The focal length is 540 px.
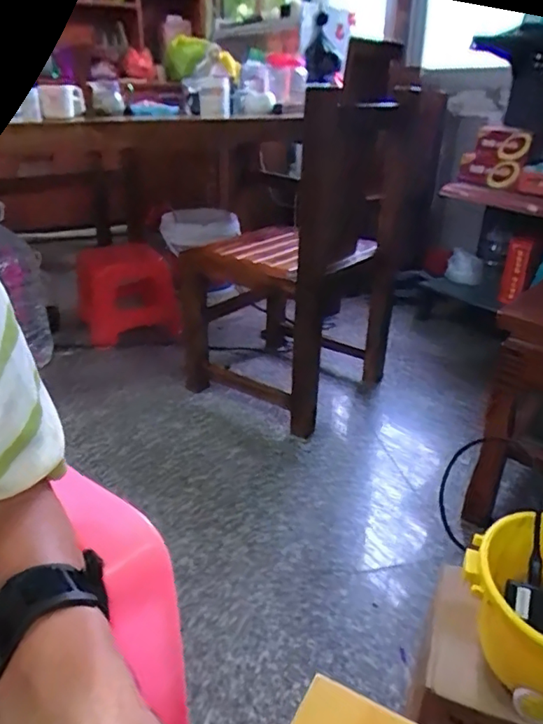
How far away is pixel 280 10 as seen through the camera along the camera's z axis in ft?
7.993

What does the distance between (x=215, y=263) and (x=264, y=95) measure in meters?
0.663

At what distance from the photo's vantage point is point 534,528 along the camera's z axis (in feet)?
1.781

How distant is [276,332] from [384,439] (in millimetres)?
580

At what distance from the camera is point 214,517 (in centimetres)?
109.7

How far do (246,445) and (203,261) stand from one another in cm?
49.3

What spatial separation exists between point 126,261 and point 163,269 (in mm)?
165

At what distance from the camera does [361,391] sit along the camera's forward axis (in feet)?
5.058

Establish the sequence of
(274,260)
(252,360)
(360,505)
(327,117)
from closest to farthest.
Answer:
1. (327,117)
2. (360,505)
3. (274,260)
4. (252,360)

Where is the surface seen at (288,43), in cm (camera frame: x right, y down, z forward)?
(7.4, -137.2, 234.1)

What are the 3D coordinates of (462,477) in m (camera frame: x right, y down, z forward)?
(0.438, 0.265, 1.245)

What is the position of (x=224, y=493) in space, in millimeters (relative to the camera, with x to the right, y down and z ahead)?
(-99, 278, 1151)

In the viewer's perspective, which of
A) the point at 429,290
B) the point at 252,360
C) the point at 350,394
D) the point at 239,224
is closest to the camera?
the point at 350,394

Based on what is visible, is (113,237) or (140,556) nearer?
(140,556)

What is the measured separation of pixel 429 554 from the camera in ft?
3.341

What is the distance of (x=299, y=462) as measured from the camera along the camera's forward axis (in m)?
1.250

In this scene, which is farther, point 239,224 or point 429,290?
point 239,224

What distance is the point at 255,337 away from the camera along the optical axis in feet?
5.948

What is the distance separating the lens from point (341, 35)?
214.4cm

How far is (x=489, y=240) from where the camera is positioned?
6.194ft

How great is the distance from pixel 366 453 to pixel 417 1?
5.921ft

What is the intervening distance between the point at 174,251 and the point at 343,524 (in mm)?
1331

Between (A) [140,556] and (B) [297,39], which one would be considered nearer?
(A) [140,556]
